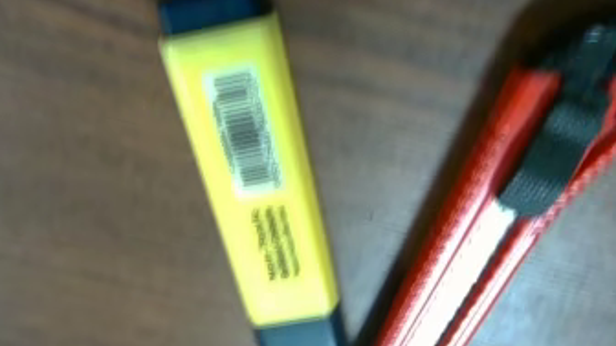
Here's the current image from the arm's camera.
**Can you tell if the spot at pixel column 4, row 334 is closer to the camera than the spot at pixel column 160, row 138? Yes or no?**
No.

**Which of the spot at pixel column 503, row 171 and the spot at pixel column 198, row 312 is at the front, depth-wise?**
The spot at pixel column 503, row 171.

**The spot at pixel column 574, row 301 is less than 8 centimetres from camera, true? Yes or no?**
No.

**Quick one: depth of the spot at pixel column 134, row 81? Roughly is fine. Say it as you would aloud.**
Fourteen centimetres.

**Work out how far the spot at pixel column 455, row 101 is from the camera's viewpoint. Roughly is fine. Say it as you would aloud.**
Fourteen centimetres.

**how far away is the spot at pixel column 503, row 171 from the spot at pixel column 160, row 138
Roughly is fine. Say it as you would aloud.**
Eight centimetres.

